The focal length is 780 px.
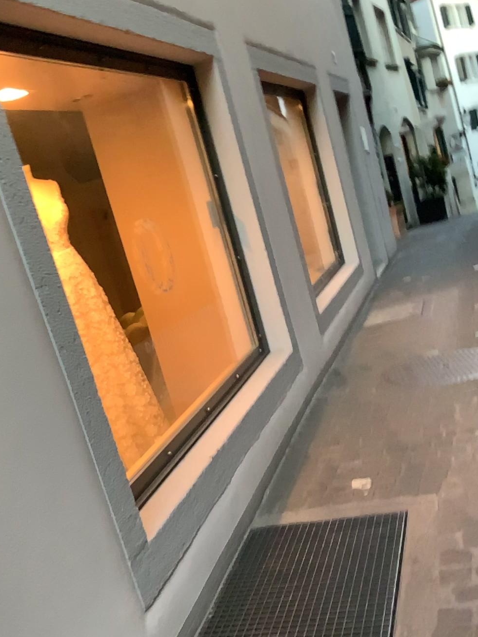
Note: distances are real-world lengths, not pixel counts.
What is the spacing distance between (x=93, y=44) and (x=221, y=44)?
60.2 inches

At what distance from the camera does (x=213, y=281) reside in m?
4.54

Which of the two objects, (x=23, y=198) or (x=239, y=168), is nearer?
(x=23, y=198)

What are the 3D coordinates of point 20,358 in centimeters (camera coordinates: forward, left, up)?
(199, 56, -10)

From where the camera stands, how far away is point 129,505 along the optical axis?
2374 mm

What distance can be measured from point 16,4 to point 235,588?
81.3 inches

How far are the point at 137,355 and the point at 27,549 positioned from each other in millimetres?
2487

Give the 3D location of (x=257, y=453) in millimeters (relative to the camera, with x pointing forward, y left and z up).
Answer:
(3515, -85, -614)

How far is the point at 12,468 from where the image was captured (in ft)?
6.01

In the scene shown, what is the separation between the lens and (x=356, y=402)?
427 cm

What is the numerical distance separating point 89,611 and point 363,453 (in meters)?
1.87

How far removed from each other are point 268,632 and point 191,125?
2945mm

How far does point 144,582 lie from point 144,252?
2540 mm

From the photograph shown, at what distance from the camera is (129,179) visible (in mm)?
4534

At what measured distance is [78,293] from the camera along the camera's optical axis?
4.21 meters

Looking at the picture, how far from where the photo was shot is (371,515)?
2.97 m

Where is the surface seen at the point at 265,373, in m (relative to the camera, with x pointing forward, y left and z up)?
(4.04, -0.13, -0.29)

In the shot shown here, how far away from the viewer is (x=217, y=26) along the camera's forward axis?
462 cm

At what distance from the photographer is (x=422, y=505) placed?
9.60 ft
